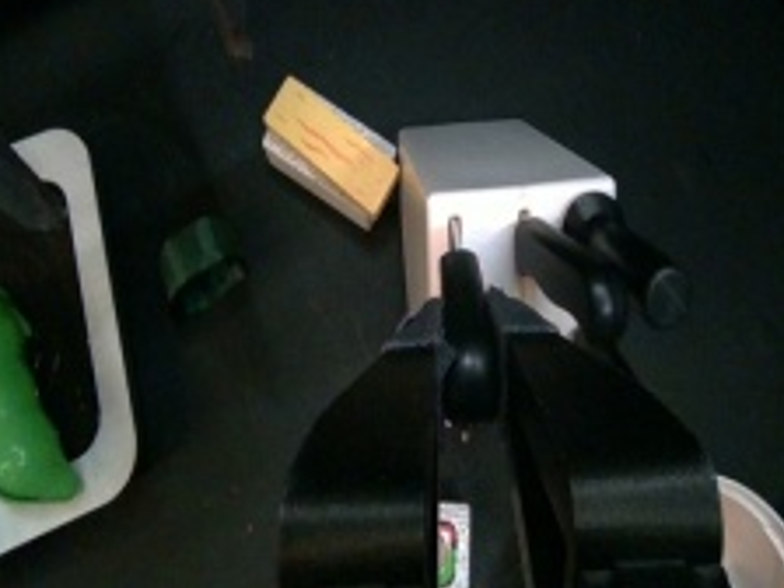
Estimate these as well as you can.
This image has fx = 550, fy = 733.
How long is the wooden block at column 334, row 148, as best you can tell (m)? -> 0.08 meters.
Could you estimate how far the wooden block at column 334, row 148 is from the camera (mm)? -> 303 millimeters.
